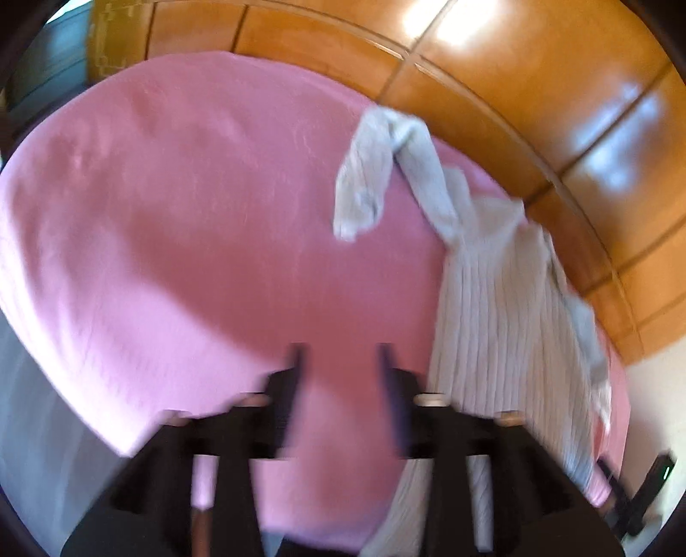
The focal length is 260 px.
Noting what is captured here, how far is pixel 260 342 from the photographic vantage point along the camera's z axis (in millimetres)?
158

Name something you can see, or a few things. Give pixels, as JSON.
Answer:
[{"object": "wooden wardrobe doors", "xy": [536, 86]}]

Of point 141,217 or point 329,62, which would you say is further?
point 329,62

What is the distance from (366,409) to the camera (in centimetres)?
16.5

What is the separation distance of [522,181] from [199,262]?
598 mm

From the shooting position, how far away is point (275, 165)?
232 millimetres

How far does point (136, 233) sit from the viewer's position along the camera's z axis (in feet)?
0.48

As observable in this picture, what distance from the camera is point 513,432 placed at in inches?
2.19

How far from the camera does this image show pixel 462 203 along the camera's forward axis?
0.32m

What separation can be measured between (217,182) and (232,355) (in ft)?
0.47

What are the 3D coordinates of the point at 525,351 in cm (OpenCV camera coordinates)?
(22.7, 8.1, 26.6)

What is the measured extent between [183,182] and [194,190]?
0.59 inches

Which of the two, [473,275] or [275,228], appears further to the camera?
[473,275]

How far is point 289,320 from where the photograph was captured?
6.77 inches

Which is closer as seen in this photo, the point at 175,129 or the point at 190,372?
the point at 190,372

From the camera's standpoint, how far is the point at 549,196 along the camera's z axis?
17.05 inches

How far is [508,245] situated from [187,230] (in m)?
0.37

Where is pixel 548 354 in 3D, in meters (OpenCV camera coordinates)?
(0.294, 0.098, 0.285)
